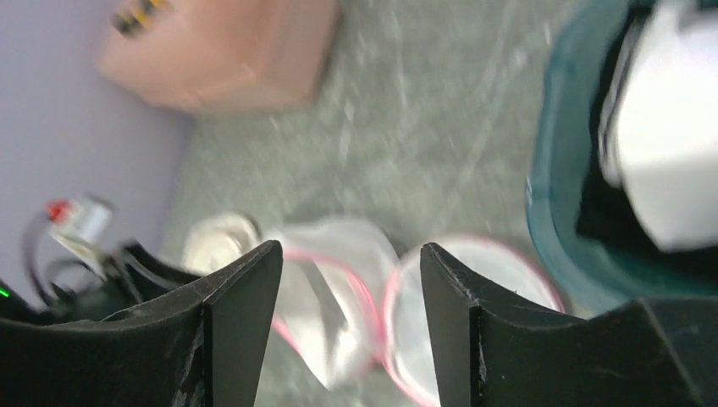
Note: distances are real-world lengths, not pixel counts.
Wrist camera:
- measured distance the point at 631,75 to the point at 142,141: 858 mm
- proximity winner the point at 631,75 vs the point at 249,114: the point at 631,75
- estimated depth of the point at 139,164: 780 mm
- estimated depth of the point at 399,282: 361 mm
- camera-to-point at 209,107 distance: 681 mm
